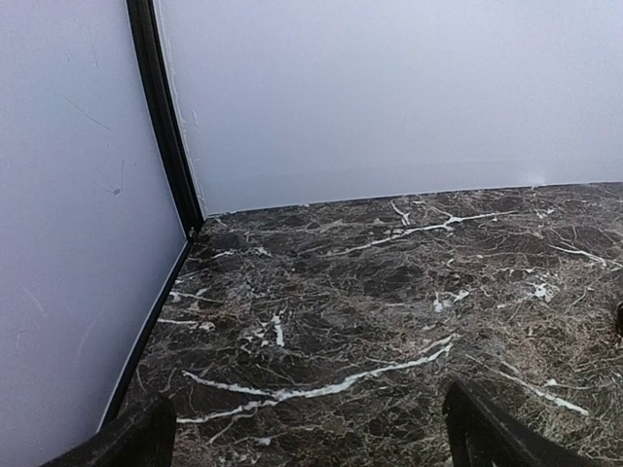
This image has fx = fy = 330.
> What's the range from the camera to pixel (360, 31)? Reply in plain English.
Pixel (360, 31) lies at roughly 15.7 inches from the camera.
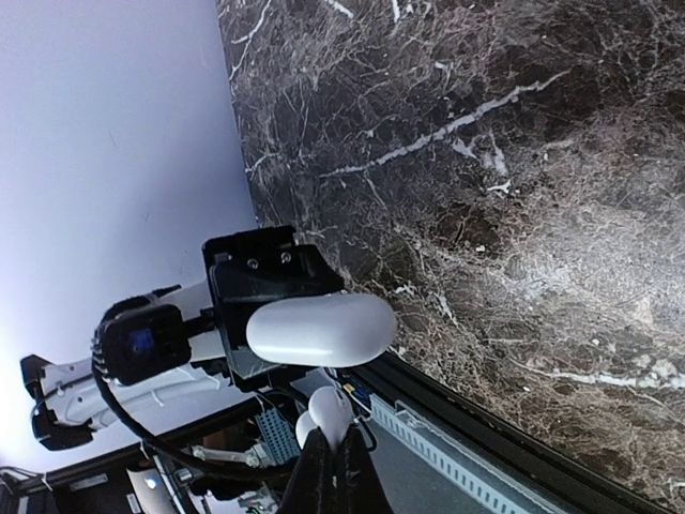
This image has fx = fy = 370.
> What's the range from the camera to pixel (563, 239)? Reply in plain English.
Pixel (563, 239) lies at roughly 6.8 inches from the camera.
